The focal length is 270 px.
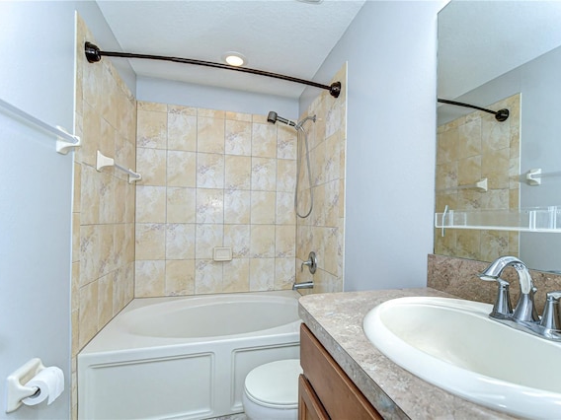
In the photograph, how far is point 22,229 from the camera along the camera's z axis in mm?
969

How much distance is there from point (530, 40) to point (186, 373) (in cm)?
198

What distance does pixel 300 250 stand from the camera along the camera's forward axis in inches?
96.8

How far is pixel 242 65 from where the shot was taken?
2.11m

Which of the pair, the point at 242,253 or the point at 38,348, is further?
the point at 242,253

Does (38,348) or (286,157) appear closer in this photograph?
(38,348)

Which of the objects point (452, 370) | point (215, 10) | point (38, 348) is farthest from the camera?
point (215, 10)

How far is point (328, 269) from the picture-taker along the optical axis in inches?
72.1

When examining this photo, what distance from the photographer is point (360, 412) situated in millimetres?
472

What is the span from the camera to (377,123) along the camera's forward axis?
131 cm

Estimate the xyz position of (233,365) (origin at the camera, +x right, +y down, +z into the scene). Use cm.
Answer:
(-26, 88, 157)

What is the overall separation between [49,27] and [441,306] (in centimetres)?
170

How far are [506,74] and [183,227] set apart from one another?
227 cm

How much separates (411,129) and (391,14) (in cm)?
57

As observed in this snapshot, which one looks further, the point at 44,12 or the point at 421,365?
the point at 44,12

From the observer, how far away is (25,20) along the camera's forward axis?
97 cm

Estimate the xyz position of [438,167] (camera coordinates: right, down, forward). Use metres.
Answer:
(0.58, -0.16, 0.97)

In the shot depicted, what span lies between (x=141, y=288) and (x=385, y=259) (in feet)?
6.55

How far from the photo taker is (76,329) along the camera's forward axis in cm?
133

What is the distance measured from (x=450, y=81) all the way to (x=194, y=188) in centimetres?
202

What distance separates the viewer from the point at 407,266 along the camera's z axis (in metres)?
1.09

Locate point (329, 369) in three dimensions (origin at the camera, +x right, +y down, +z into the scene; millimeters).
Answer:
(108, 351, 599)

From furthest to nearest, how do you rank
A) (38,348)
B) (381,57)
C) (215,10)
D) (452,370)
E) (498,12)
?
(215,10)
(381,57)
(38,348)
(498,12)
(452,370)
